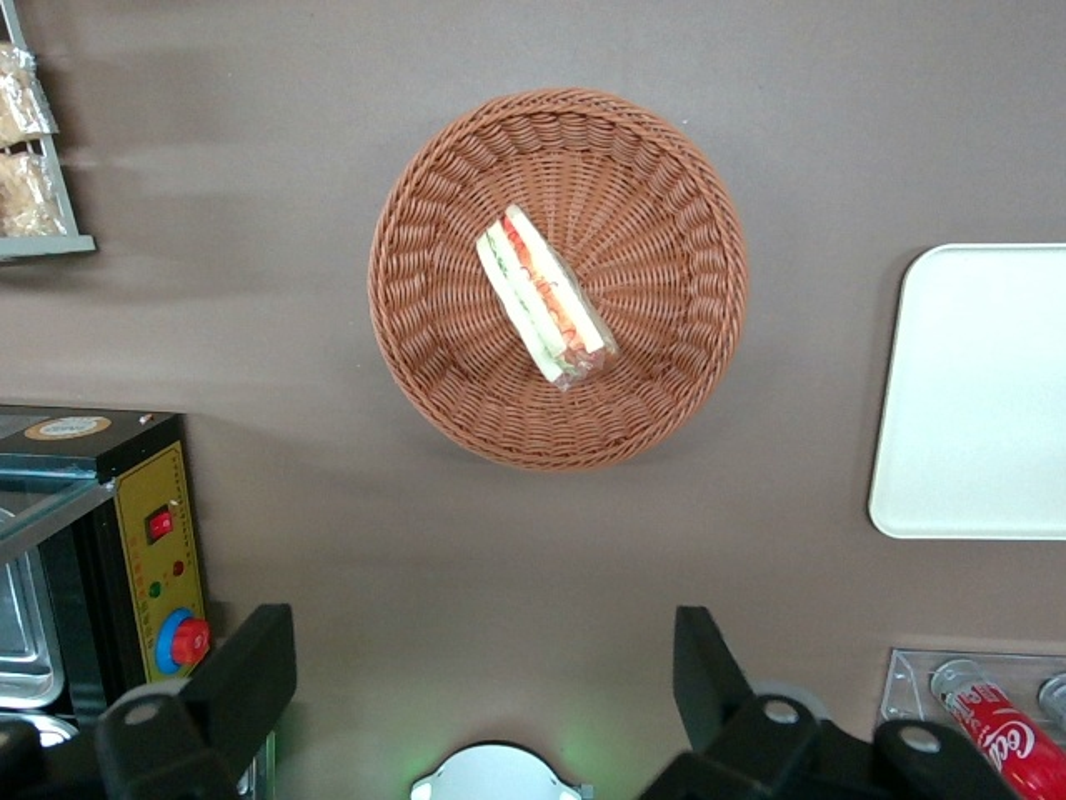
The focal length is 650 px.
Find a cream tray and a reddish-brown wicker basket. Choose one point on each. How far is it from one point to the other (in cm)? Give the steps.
Cream tray: pixel (981, 394), depth: about 56.3 cm
Reddish-brown wicker basket: pixel (667, 219), depth: about 51.9 cm
Gap in the image plane: about 31.8 cm
Depth gap = 56.3 - 51.9 = 4.4 cm
Distance = sqrt(gap in the image plane^2 + depth gap^2) = sqrt(31.8^2 + 4.4^2) = 32.1 cm
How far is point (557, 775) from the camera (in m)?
0.693
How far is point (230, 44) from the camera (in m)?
0.511
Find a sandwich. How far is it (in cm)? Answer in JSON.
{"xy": [542, 300], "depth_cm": 45.9}
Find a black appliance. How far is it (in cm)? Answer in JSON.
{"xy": [100, 550], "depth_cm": 49.2}
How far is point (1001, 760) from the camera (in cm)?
54.0
